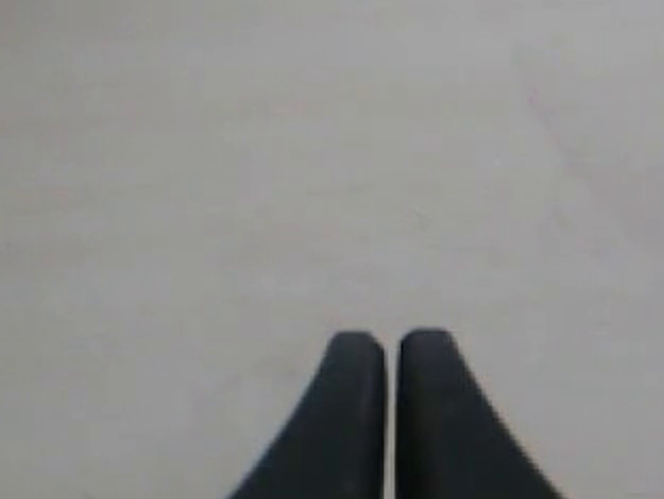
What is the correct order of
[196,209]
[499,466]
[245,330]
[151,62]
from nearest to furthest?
[499,466], [245,330], [196,209], [151,62]

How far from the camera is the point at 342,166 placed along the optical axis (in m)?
0.436

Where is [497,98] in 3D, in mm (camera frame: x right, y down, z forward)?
(75, -68, 470)

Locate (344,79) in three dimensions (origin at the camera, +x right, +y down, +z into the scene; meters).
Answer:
(0.006, -0.079, 0.486)

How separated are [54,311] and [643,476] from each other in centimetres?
20.6

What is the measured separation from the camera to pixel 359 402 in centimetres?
9.9

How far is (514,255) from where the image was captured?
1.287 ft

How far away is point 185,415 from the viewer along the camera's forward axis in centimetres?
34.6

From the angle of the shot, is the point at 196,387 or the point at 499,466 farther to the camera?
the point at 196,387

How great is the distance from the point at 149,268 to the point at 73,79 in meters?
0.141

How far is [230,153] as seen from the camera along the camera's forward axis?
446 millimetres

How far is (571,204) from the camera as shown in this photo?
413 millimetres

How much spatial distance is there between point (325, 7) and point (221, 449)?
27.6 cm

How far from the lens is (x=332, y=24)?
1.719 ft

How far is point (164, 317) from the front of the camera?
14.87 inches

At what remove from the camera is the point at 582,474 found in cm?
32.2

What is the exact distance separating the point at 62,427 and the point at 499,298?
0.152 m

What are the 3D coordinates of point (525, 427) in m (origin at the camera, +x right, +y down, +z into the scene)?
(0.061, 0.056, 0.335)

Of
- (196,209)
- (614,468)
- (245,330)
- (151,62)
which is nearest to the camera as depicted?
(614,468)

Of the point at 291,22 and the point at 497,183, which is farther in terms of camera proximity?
the point at 291,22

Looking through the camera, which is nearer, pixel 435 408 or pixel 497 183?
pixel 435 408

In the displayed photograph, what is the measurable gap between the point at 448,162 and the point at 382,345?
1.083 feet

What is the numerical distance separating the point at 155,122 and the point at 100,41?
0.078 meters
